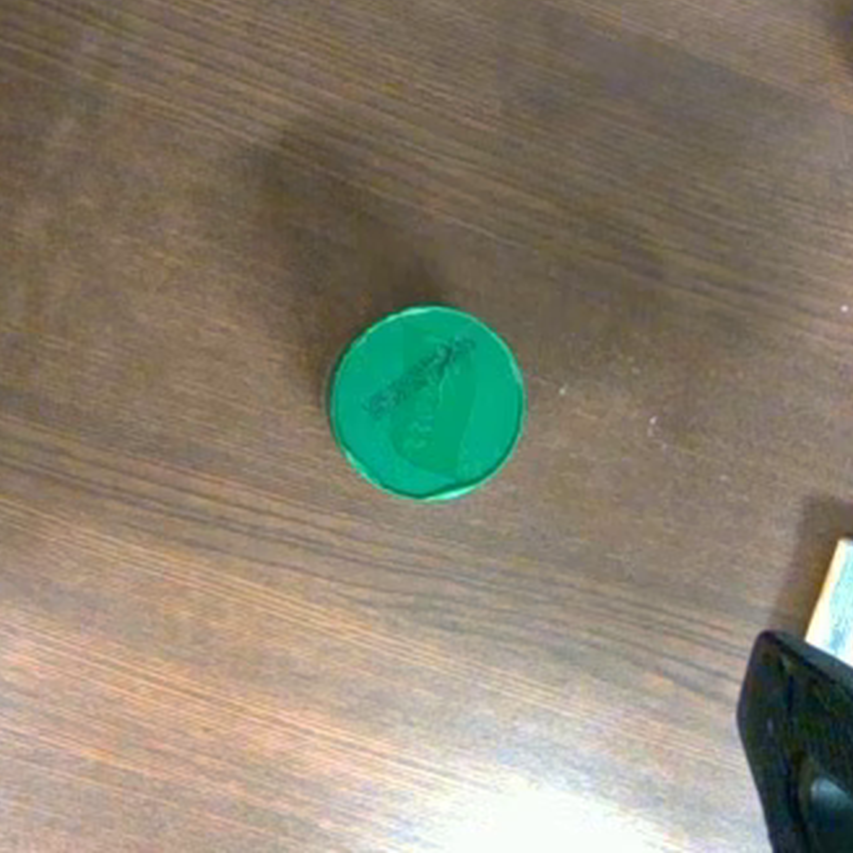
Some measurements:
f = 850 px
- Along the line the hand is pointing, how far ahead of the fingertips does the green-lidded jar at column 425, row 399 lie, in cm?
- 18.4 centimetres along the approach axis.
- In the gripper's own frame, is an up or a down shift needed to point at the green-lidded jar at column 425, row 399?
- The gripper should go down.
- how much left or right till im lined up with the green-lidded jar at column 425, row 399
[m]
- Maybe 0.031 metres to the right.
